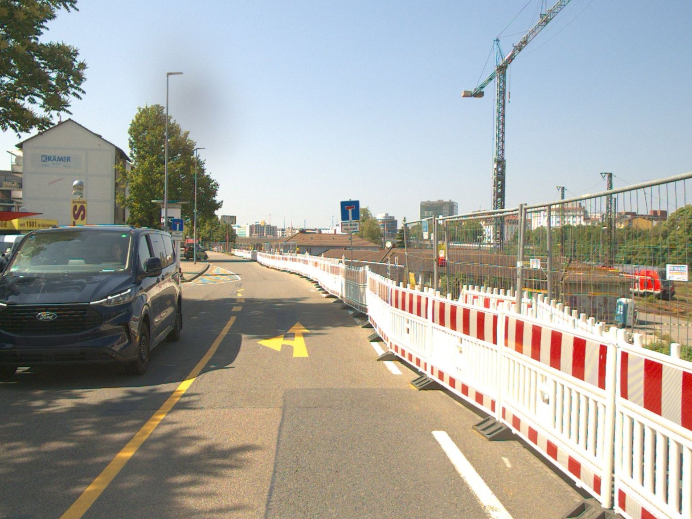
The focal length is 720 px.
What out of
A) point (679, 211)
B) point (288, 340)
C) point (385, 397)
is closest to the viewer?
point (679, 211)

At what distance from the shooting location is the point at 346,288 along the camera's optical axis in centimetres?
1922

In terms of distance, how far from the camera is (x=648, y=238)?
4811 mm

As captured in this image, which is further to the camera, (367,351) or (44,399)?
(367,351)

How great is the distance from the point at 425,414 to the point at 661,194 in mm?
3356

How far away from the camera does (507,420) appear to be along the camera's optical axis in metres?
6.13

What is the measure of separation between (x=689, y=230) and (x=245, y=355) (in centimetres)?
777

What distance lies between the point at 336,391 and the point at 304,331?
19.8 feet

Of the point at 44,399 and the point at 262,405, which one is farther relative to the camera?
the point at 44,399

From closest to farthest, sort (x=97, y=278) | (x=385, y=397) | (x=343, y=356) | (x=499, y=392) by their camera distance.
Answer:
(x=499, y=392), (x=385, y=397), (x=97, y=278), (x=343, y=356)

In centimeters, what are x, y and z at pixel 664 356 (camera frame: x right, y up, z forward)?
(1399, -407, 3219)

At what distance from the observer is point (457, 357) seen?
7.61 m

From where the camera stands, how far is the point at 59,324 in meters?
8.70

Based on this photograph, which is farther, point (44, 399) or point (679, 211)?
point (44, 399)

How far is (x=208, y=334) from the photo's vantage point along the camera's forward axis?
44.6ft

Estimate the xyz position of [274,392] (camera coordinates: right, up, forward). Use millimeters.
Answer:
(-801, -1420, 8026)

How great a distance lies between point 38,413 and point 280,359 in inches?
156

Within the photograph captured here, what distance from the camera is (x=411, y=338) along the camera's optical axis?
9.41 m

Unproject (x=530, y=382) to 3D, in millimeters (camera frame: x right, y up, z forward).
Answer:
(1452, -927, 5743)

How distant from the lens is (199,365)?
10017 millimetres

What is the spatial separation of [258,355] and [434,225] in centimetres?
327

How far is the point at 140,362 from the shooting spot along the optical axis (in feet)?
30.7

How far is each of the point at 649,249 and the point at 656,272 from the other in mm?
150
